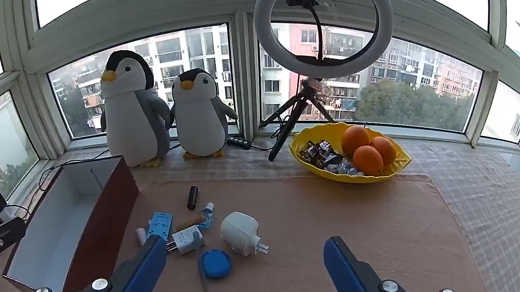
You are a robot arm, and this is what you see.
### Does the white charger at (238, 227) fit in 100 mm of space side to side?
yes

### Set the gripper width for the blue lid at (215, 261): how wide is it?
approx. 42 mm

### Tell me the distance between the camera and the blue lid at (215, 261).
approx. 334 mm

### The length of the white charger at (238, 227) is what?
approx. 71 mm

### What distance separates the white charger at (238, 227) from the tripod at (305, 96)?
approx. 330 mm

